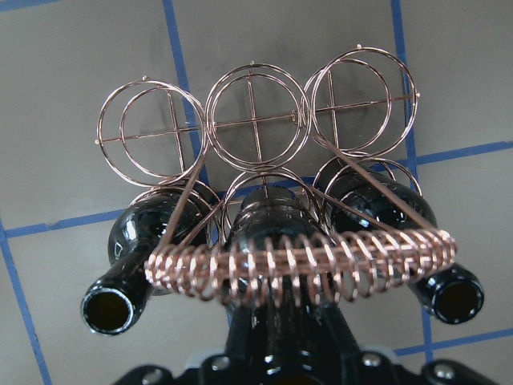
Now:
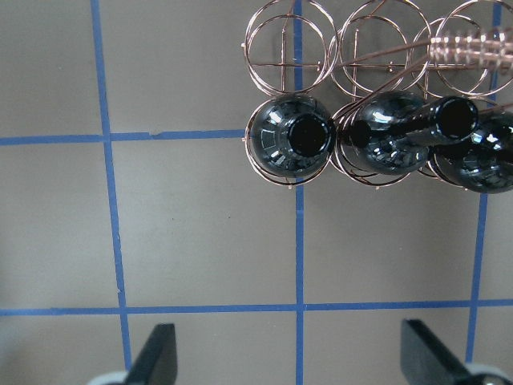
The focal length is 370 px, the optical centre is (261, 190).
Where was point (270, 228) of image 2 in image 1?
[196, 303]
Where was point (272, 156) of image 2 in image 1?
hidden
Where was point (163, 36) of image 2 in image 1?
[39, 120]
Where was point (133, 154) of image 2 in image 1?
[32, 249]
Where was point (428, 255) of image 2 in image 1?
[371, 305]
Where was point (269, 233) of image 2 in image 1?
[196, 309]
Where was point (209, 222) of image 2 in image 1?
hidden
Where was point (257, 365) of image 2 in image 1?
out of view
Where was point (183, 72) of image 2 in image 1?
[69, 155]
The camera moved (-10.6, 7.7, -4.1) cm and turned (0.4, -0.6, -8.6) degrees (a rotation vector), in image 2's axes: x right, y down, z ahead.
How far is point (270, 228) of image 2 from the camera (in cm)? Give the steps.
Match in image 1: (196, 303)
Lens distortion: small
Corrected for the turn = (196, 303) rotated by (-0.4, 0.6, 8.6) degrees = (183, 295)
Parallax in x = 183 - 270 = -87 px
Pixels from centre = 183 - 261 = -78 px
Depth = (focal length × move right - pixels from centre × move ahead) / parallax = (370 × (-10.6) - (-78) × (-4.1)) / (-87) = (-3922 - 319.8) / (-87) = -4241.8 / (-87) = 48.8 cm
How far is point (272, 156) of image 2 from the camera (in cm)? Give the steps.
Match in image 1: hidden, so can't triangulate
Depth ≈ 30.3 cm
